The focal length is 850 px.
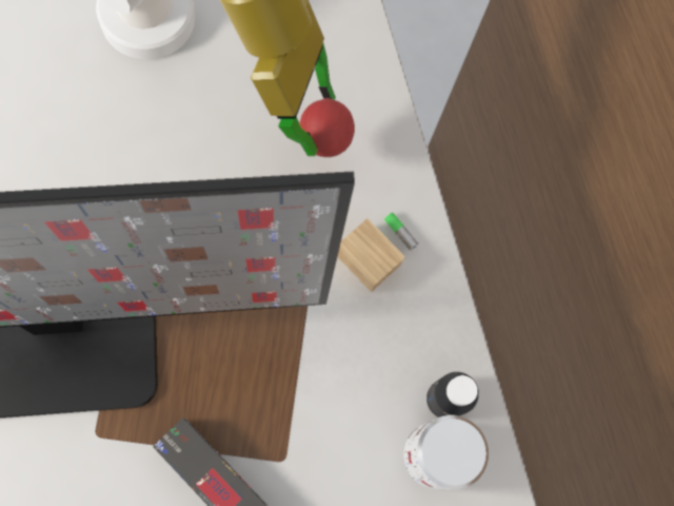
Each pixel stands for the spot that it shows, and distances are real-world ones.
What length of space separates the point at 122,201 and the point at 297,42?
371mm

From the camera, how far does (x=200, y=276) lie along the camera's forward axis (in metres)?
0.731

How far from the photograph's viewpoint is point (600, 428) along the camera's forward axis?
4.649ft

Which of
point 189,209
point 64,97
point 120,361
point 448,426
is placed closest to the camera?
point 189,209

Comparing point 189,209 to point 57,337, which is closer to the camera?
point 189,209

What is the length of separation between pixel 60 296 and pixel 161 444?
239mm

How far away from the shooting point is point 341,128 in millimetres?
952

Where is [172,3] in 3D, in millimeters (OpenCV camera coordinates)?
(-207, -313, 1064)

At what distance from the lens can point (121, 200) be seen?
53.0cm

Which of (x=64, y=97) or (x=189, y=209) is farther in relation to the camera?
(x=64, y=97)

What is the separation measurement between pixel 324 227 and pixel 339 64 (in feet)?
1.722

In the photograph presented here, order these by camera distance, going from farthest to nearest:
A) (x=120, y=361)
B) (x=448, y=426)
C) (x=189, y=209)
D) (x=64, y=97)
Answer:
(x=64, y=97)
(x=120, y=361)
(x=448, y=426)
(x=189, y=209)

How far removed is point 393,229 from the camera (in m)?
1.030

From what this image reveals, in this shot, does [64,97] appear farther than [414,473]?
Yes

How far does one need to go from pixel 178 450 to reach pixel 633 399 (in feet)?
2.316

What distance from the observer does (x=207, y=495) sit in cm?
90.7

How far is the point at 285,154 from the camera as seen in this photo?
1.057 metres

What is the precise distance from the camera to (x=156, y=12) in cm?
102.8

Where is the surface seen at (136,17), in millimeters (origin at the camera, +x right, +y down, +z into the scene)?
(-243, -285, 1026)

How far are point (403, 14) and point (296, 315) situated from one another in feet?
4.556

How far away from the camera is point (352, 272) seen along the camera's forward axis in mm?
1022

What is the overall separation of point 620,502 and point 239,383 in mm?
769

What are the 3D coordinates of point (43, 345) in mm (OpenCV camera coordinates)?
(-335, 105, 967)
